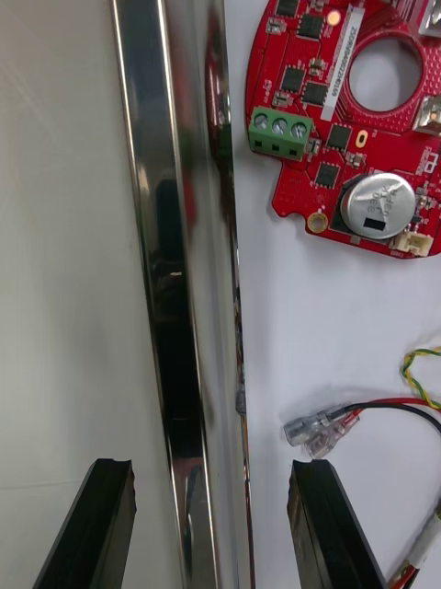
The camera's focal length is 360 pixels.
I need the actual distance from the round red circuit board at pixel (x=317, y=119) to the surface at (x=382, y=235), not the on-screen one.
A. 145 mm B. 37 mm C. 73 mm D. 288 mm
B. 37 mm
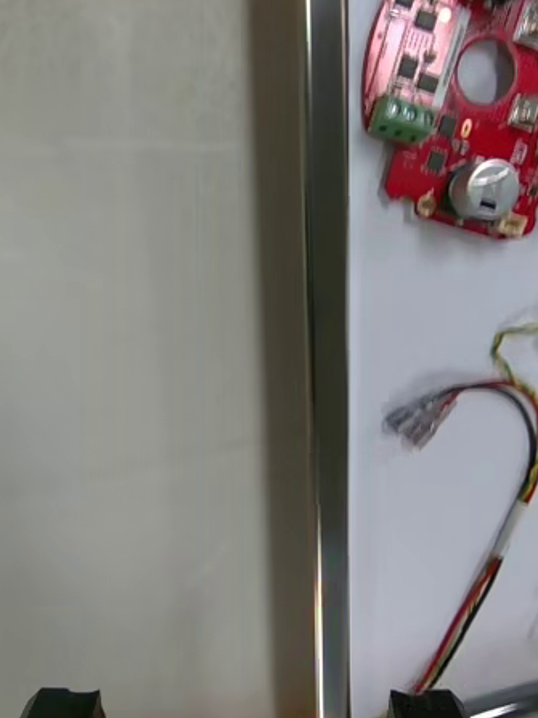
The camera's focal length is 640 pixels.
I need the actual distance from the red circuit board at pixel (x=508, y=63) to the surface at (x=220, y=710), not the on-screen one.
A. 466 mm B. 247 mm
B. 247 mm
